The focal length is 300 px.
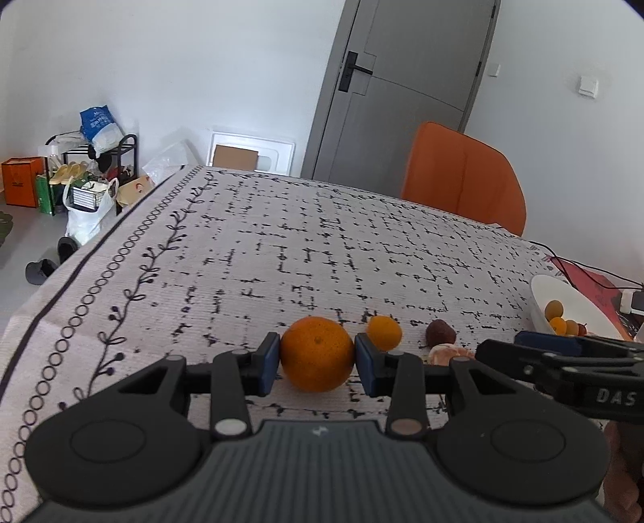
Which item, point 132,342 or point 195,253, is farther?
point 195,253

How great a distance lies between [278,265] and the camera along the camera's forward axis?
258 millimetres

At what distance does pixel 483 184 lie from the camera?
0.79 metres

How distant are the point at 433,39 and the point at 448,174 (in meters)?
1.19

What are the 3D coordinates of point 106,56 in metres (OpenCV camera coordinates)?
(-1.252, -1.251, 1.075)

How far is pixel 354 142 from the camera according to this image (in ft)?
5.19

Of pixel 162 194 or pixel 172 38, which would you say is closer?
pixel 162 194

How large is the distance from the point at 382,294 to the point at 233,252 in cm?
13.8

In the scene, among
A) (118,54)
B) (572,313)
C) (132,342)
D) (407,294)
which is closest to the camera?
(132,342)

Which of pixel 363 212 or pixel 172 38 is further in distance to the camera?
pixel 172 38

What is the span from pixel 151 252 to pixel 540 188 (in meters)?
1.37

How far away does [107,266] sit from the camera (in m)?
0.20

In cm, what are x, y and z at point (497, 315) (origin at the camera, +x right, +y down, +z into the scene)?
(19.2, 5.0, 27.9)

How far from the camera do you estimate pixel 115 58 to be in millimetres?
1102

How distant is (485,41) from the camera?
1206 millimetres

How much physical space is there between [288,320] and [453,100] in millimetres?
1820

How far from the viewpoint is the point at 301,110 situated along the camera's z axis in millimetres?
1469

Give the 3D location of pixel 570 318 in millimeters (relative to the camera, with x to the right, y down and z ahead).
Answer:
(344, 67, 297)

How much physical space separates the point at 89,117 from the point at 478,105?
2220mm

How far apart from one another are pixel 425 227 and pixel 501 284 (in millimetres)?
140

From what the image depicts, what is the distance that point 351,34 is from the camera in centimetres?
121.8

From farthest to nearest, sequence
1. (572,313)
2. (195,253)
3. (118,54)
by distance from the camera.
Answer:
(118,54) → (572,313) → (195,253)

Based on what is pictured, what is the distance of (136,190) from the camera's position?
1.39m
